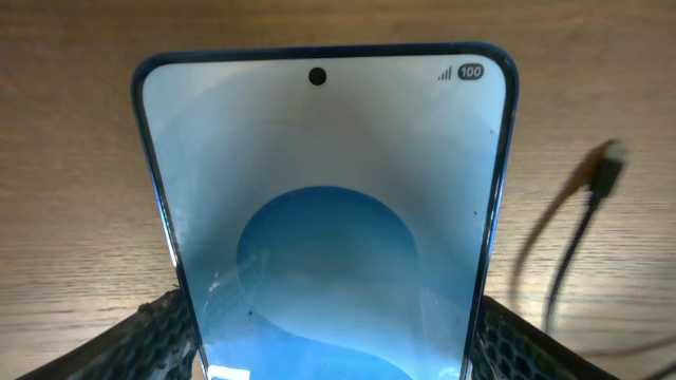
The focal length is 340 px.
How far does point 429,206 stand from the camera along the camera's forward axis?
0.244 ft

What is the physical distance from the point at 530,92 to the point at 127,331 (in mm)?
174

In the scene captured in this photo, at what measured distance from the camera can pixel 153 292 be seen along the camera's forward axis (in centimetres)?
19.3

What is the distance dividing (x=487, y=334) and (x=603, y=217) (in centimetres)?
13.7

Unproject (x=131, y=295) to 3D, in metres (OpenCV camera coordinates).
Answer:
(-0.118, 0.059, 0.194)

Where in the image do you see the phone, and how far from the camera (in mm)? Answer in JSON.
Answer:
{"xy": [329, 201], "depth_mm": 75}

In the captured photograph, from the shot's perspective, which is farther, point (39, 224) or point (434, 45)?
point (39, 224)

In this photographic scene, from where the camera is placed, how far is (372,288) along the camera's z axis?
0.274 feet

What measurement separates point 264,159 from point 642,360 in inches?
10.40

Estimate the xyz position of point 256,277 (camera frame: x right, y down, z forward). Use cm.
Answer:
(-2.0, 2.1, 8.4)

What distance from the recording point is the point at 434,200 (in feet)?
0.242

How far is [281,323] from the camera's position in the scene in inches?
3.49

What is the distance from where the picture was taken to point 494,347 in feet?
0.270

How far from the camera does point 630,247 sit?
18.1 centimetres

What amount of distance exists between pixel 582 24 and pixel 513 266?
0.120 metres

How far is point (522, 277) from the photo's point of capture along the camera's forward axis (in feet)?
0.616

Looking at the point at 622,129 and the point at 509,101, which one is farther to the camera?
the point at 622,129

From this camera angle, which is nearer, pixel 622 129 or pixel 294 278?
pixel 294 278
